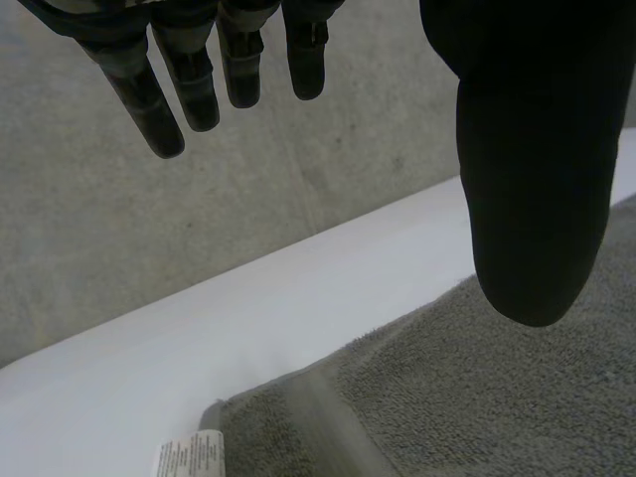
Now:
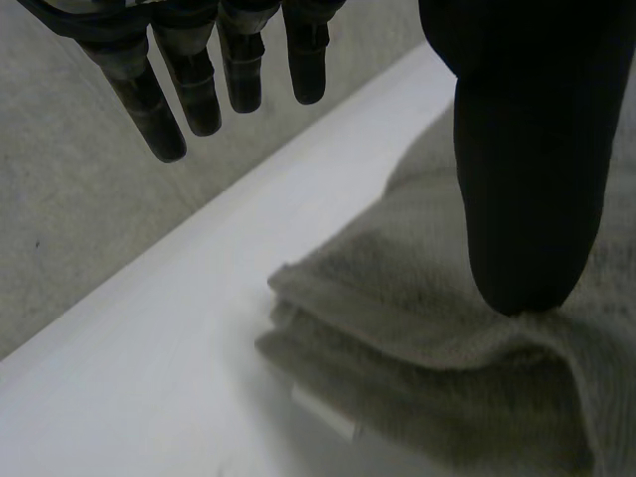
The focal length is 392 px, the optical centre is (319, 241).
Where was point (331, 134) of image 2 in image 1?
[454, 203]
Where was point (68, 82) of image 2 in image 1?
[254, 106]
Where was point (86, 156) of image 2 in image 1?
[248, 166]
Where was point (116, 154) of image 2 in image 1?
[270, 170]
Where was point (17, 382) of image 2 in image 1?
[163, 332]
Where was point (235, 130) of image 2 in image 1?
[365, 176]
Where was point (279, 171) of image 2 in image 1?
[403, 222]
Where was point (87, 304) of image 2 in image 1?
[215, 286]
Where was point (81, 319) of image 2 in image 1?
[214, 298]
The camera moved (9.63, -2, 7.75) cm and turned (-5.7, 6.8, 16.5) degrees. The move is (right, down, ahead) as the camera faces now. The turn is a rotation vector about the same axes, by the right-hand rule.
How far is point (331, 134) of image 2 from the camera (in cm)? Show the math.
Same point in image 1: (454, 203)
Lens distortion: small
Corrected for the turn = (454, 203) rotated by (5.7, -6.8, -16.5) degrees = (385, 135)
Disparity in x = 385 - 331 = 54 px
Pixels from centre = 385 - 319 = 66 px
Depth = (focal length · move right - pixels from centre · move ahead) / disparity = (392 · 9.63 - 66 · 7.75) / 54 = (3774.96 - 511.5) / 54 = 3263.46 / 54 = 60.4 cm
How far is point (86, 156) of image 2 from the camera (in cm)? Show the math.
Same point in image 1: (248, 166)
Lens distortion: small
Corrected for the turn = (248, 166) rotated by (5.7, -6.8, -16.5) degrees = (172, 154)
Disparity in x = 172 - 86 = 86 px
Pixels from centre = 172 - 319 = -147 px
Depth = (focal length · move right - pixels from centre · move ahead) / disparity = (392 · 9.63 - (-147) · 7.75) / 86 = (3774.96 - (-1139.25)) / 86 = 4914.21 / 86 = 57.1 cm
